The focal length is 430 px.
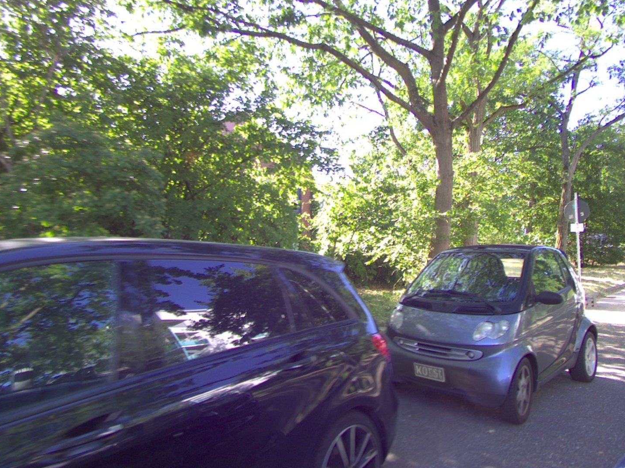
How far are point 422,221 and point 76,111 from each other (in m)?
7.76

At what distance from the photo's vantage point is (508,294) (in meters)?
4.19

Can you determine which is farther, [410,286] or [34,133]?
[410,286]

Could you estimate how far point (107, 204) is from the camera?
4.30 m

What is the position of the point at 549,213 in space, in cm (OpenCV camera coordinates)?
(1397, -116, 2605)

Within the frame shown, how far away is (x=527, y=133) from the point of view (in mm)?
21922

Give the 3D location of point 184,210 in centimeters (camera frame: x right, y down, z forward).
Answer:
(-210, -36, 696)

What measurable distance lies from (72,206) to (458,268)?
4.10 m

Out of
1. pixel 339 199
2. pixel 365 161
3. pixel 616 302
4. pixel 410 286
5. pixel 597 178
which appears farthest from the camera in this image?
pixel 365 161

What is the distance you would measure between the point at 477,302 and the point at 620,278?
16.2m

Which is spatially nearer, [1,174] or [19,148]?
[1,174]

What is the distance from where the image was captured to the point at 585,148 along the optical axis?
75.2ft

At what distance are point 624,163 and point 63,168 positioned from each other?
96.8 feet

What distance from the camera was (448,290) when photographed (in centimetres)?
446

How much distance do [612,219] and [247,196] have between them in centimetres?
2647

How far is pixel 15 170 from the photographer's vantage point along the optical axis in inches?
151

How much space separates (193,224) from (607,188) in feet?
93.7

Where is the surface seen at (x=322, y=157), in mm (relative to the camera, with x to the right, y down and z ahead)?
(160, -1186, 6943)

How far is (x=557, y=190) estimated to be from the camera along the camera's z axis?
25373 mm

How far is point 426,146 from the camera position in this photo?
1249 centimetres

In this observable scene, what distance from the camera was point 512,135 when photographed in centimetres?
2678

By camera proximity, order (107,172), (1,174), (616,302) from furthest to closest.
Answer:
(616,302) → (107,172) → (1,174)

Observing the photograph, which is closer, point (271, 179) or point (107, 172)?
point (107, 172)
